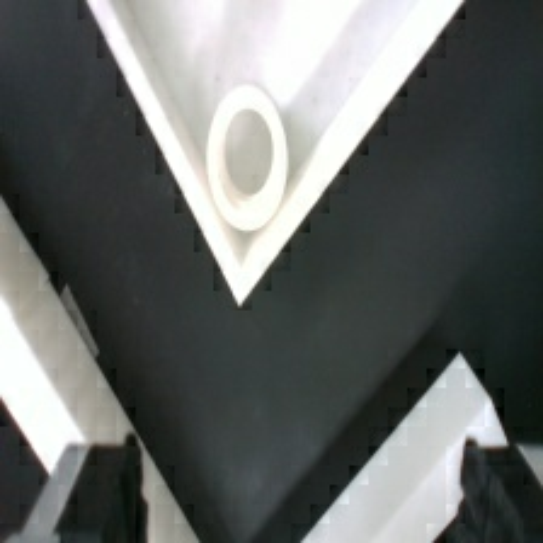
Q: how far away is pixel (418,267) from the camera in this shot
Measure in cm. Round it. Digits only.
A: 19
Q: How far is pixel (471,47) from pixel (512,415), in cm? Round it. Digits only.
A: 11
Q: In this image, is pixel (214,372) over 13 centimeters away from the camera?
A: yes
